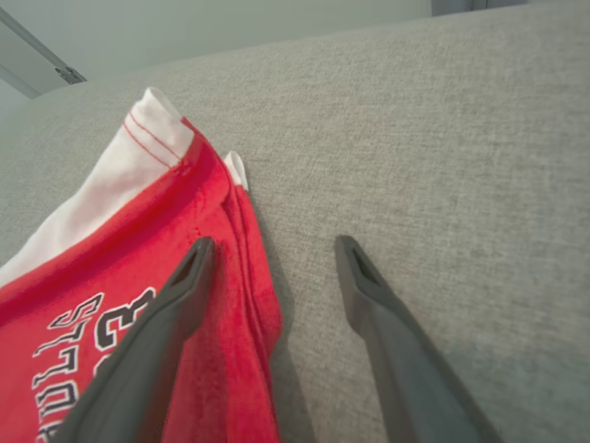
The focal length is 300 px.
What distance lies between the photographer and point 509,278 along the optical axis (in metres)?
0.082

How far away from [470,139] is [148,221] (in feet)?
0.400

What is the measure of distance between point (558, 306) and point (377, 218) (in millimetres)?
49

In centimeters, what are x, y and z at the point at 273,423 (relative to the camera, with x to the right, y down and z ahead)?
(-0.6, 5.4, 8.1)

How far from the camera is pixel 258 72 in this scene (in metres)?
0.176

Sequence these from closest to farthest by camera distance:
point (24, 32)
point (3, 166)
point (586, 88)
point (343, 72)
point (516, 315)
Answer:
point (516, 315)
point (586, 88)
point (343, 72)
point (3, 166)
point (24, 32)

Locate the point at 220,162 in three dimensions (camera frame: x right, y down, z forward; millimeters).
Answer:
(-31, -25, 126)

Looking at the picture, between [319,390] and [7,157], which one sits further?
[7,157]

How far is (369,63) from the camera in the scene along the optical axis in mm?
143

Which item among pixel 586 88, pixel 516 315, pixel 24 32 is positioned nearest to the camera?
pixel 516 315

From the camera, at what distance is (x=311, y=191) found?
11.7cm

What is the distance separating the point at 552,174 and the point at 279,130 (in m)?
0.099

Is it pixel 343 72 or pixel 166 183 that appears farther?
pixel 343 72

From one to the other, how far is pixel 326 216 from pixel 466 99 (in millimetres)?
65

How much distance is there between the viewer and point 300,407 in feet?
0.276

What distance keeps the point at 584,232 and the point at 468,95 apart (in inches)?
2.32

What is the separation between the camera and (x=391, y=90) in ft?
0.422

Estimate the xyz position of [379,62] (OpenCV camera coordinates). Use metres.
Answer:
(0.038, -0.073, 0.141)

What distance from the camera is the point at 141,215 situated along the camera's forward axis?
11.7cm

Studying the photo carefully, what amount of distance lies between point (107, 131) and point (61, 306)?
139mm

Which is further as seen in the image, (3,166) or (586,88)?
(3,166)

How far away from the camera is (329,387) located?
8.4 centimetres

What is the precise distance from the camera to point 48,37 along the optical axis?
0.646m
